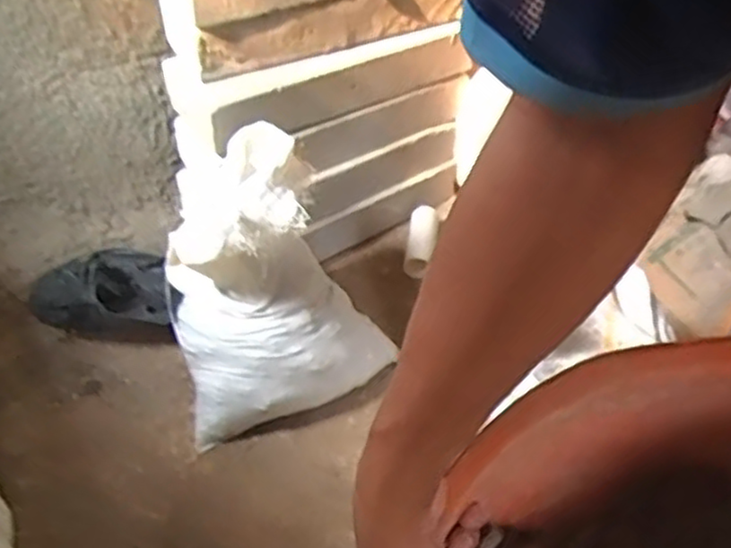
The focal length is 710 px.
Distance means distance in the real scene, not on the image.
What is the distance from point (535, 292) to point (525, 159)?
63 millimetres

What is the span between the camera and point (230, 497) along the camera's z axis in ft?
3.475

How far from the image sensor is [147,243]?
1.442 m

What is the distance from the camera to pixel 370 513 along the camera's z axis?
40.2cm

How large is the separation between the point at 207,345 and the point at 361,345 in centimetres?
24.8

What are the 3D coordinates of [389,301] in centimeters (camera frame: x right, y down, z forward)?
(4.5, 5.4, 135.7)

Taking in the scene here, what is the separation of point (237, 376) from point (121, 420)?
9.27 inches

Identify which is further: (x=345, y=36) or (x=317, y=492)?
(x=345, y=36)

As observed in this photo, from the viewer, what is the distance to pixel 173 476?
1076 mm

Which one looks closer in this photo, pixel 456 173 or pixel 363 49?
pixel 363 49

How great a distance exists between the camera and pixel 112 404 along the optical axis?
1186 mm

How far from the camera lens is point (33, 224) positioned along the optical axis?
4.323 ft

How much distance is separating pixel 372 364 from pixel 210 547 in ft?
1.289

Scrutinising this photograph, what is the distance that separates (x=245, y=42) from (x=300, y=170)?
22.1 centimetres

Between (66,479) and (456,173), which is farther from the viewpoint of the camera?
(456,173)

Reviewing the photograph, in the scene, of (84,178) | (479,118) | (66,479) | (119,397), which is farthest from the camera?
(479,118)

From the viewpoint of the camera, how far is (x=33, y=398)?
3.789ft

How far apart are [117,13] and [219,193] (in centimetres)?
32.7

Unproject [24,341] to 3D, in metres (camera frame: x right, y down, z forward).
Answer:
(-0.598, 0.117, 1.216)

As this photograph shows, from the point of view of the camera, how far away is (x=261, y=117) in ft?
3.972

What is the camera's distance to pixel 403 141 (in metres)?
1.419

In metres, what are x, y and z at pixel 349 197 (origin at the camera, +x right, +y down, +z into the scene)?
(-0.033, -0.147, 1.410)

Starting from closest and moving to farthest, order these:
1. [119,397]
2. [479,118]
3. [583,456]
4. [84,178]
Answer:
[583,456] < [119,397] < [84,178] < [479,118]
